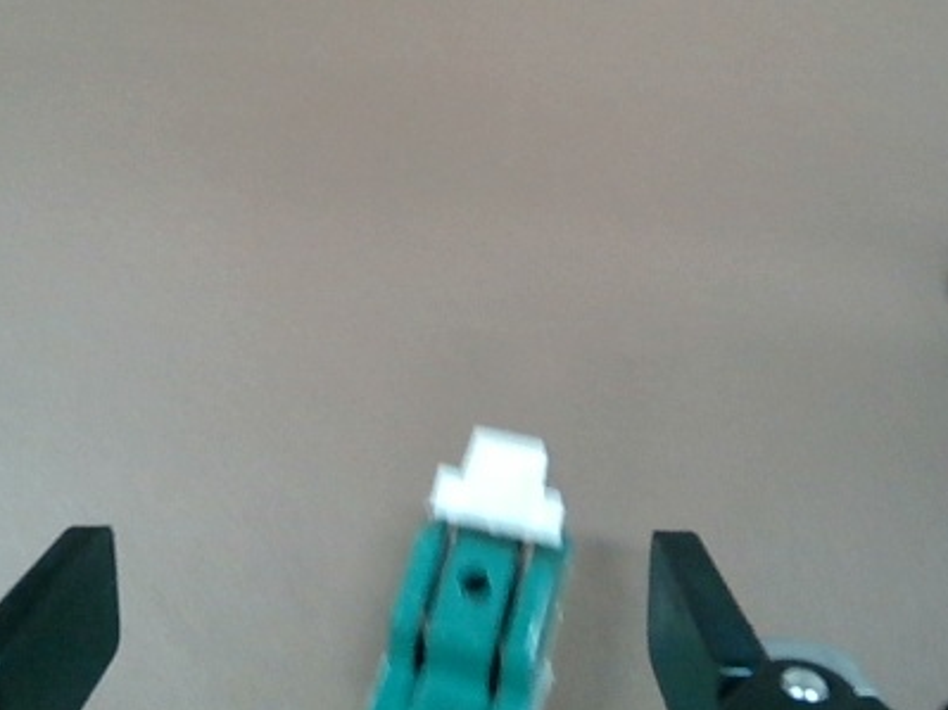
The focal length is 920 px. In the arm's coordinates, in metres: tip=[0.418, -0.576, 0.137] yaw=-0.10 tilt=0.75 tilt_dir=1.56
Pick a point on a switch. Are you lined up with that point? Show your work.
Switch: pixel (474, 637)
Going straight down, the gripper lands at: (440, 704)
Gap right in the picture: about 0.010 m
Gap up in the picture: about 0.014 m
Picture right, in the arm's axes = (cos(yaw), sin(yaw)) = (cos(-0.10), sin(-0.10)) = (0.995, -0.100)
Picture up, in the arm's axes = (-sin(yaw), cos(yaw)) = (0.100, 0.995)
Move = gap right * picture right + gap up * picture up = 0.010 * (0.995, -0.100) + 0.014 * (0.100, 0.995) = (0.011, 0.013) m
Goal = tip + move = (0.418, -0.576) + (0.011, 0.013) = (0.429, -0.563) m
Length of the move = sqrt(0.011^2 + 0.013^2) = 0.017 m
Lined up (within 0.02 m)? 0.017 < 0.02, so yes
